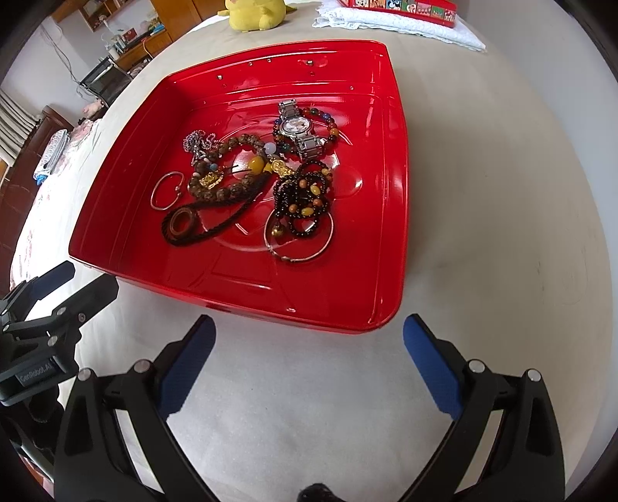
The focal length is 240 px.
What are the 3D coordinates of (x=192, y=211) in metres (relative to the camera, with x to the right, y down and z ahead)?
(-0.099, -0.035, 0.181)

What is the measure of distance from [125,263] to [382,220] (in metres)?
0.241

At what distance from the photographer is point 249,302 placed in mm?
157

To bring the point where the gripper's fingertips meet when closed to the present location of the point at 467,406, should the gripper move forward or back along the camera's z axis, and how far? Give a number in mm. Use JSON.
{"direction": "back", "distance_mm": 81}

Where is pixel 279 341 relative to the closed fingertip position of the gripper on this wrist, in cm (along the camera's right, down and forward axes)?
(-2.1, 2.0, 1.7)

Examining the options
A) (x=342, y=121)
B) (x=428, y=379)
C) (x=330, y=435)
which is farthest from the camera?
(x=342, y=121)

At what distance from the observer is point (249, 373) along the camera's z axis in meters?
0.142

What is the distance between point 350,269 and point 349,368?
64 mm

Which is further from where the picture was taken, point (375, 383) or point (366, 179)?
point (366, 179)

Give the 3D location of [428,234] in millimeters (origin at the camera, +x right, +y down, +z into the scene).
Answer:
(84, -14, 153)

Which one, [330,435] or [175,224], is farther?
[175,224]

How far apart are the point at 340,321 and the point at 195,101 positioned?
298 millimetres

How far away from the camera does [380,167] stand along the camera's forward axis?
0.570 ft

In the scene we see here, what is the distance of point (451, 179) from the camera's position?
0.534ft

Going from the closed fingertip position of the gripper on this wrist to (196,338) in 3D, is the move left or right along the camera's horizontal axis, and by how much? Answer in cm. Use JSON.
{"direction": "left", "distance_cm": 5.0}

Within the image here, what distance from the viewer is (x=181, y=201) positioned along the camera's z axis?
19.4 cm

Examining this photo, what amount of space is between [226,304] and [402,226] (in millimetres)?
77

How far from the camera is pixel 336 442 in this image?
0.119 metres

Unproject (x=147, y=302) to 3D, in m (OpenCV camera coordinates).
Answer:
(-0.142, 0.043, 0.169)

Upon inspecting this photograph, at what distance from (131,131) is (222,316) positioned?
212mm

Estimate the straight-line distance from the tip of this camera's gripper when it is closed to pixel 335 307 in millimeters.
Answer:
24

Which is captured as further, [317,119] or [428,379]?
[317,119]

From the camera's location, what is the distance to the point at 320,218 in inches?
6.33

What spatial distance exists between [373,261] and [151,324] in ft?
0.606

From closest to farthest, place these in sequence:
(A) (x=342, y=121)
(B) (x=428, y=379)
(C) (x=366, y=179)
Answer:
(B) (x=428, y=379)
(C) (x=366, y=179)
(A) (x=342, y=121)

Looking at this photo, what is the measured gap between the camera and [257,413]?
0.434 feet

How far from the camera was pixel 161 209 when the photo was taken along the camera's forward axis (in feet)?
0.639
